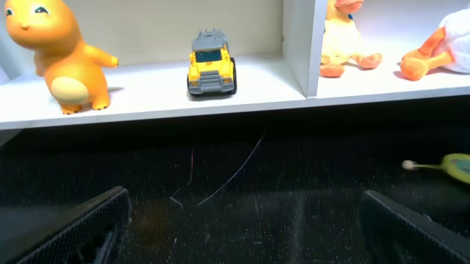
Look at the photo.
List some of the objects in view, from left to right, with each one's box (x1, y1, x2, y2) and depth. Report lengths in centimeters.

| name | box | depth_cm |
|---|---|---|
| orange dinosaur toy | [5, 0, 119, 114] | 28.5 |
| yellow toy truck | [187, 29, 237, 97] | 30.4 |
| yellow plush duck | [320, 0, 382, 78] | 33.8 |
| white plush toy | [400, 5, 470, 81] | 29.2 |
| yellow green toy | [402, 153, 470, 184] | 29.4 |

